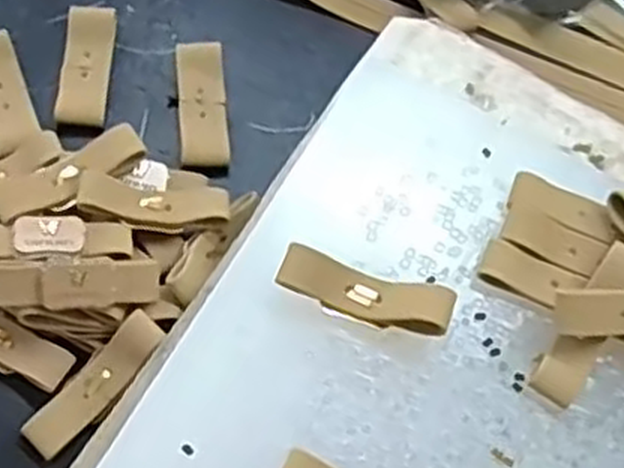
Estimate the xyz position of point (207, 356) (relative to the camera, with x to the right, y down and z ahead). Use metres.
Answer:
(-0.035, 0.041, 0.304)

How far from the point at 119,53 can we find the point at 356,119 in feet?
0.403

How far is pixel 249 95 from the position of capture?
1.325 ft

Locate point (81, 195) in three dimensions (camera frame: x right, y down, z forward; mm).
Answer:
(-88, -15, 340)

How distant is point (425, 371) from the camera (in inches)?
12.27

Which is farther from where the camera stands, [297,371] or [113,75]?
[113,75]

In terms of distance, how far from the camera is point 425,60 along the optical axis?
15.29 inches

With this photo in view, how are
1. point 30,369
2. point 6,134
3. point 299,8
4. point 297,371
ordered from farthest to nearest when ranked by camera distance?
1. point 299,8
2. point 6,134
3. point 30,369
4. point 297,371

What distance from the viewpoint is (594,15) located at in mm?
437

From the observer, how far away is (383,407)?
1.002 ft

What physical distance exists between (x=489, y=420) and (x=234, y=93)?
18.3 centimetres

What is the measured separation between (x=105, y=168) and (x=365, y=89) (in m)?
0.107

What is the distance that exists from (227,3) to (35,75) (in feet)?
0.316

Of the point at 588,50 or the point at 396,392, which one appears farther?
the point at 588,50

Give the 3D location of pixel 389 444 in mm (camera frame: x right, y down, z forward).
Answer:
(25, 69, 300)

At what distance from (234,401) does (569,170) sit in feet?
0.506

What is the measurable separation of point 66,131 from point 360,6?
0.486 ft

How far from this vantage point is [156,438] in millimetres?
290

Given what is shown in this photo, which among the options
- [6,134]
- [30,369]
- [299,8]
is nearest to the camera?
[30,369]

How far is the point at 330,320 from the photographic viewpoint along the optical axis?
313 mm

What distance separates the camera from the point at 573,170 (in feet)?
1.142

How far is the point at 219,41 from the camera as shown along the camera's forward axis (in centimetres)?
41.3
